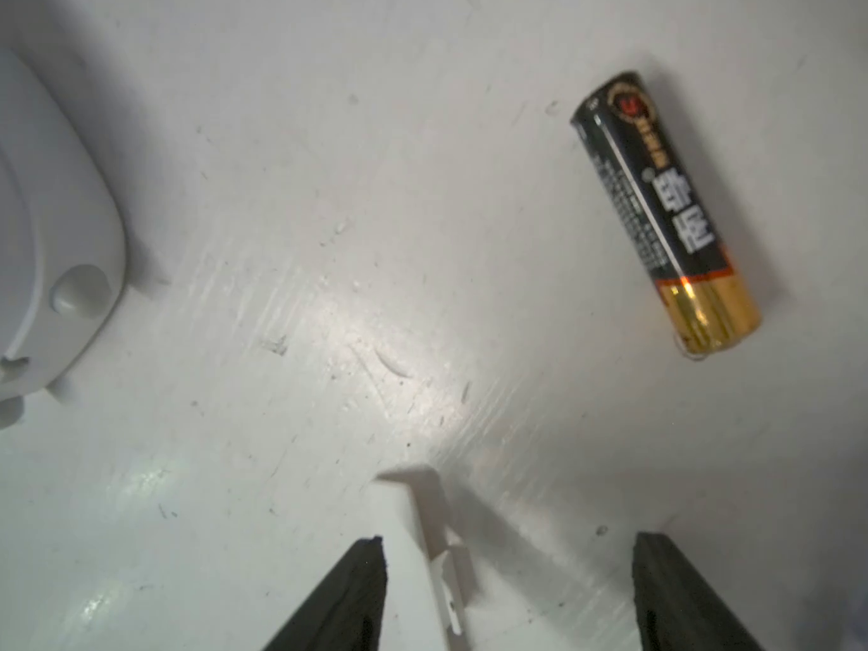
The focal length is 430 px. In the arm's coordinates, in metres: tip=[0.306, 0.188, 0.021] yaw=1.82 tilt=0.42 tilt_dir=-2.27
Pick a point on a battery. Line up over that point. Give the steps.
Battery: pixel (667, 214)
Going straight down, the gripper lands at: (494, 514)
Error right in the picture ~ 0.034 m
Error up in the picture ~ 0.067 m
Picture right, in the arm's axes = (cos(yaw), sin(yaw)) = (cos(1.82), sin(1.82)) = (-0.247, 0.969)
Picture up, in the arm's axes = (-sin(yaw), cos(yaw)) = (-0.969, -0.247)
Move = error right * picture right + error up * picture up = 0.034 * (-0.247, 0.969) + 0.067 * (-0.969, -0.247) = (-0.073, 0.016) m
New position = tip + move = (0.306, 0.188) + (-0.073, 0.016) = (0.233, 0.204) m
Distance to move = sqrt((-0.073)**2 + 0.016**2) = 0.075 m
Lined up to begin with (within 0.02 m)? 0.075 >= 0.02, so no
